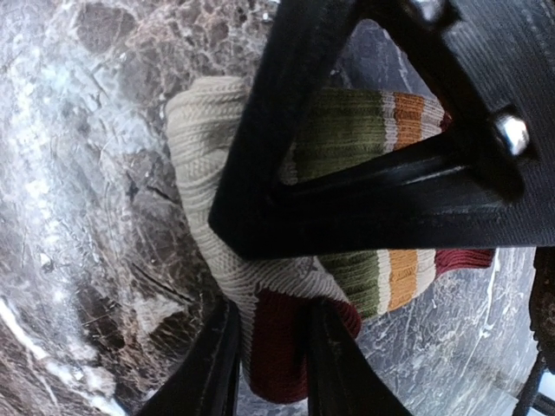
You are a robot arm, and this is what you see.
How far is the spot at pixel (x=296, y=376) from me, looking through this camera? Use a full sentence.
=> The depth at the spot at pixel (x=296, y=376) is 3.1 in.
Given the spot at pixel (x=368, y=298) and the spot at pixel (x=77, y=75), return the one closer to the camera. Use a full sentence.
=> From the camera's viewpoint, the closer of the spot at pixel (x=368, y=298) and the spot at pixel (x=77, y=75) is the spot at pixel (x=77, y=75).
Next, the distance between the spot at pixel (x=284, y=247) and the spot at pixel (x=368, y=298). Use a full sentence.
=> The segment joining the spot at pixel (x=284, y=247) and the spot at pixel (x=368, y=298) has a length of 2.2 in.
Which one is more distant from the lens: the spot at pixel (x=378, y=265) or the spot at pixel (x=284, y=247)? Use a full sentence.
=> Of the two, the spot at pixel (x=378, y=265) and the spot at pixel (x=284, y=247), the farther is the spot at pixel (x=378, y=265).
